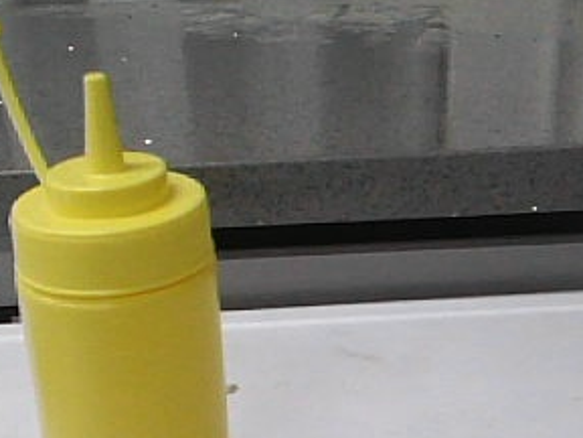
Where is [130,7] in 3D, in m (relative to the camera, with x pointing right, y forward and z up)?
(-0.174, 1.082, 0.228)

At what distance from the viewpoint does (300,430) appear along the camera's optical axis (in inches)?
18.27

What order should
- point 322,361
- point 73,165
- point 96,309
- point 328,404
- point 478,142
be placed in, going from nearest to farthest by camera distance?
point 96,309 < point 73,165 < point 328,404 < point 322,361 < point 478,142

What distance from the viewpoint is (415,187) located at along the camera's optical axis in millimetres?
553

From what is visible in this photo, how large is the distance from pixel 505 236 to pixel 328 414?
0.585ft

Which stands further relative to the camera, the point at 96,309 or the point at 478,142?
the point at 478,142

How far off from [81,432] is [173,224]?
0.212 feet

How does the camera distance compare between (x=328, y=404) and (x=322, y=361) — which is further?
(x=322, y=361)

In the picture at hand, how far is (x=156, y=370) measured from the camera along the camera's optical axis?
278mm

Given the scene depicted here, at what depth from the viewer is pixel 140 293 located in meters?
0.271

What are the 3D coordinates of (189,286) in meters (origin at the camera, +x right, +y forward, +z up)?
(-0.029, 0.284, -0.020)

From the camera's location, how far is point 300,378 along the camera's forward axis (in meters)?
0.509

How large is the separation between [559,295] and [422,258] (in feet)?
0.276

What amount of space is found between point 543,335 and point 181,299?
0.312 meters

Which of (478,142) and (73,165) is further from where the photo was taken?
(478,142)

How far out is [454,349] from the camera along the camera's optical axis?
0.529 meters

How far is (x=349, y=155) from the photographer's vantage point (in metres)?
0.552

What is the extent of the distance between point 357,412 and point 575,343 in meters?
0.134

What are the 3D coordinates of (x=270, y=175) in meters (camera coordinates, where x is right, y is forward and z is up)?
(-0.012, 0.549, 0.024)

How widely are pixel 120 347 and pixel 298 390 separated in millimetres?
239

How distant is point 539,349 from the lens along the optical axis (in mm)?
526

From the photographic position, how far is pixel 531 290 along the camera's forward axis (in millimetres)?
592

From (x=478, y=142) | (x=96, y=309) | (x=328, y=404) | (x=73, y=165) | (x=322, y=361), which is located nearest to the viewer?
(x=96, y=309)
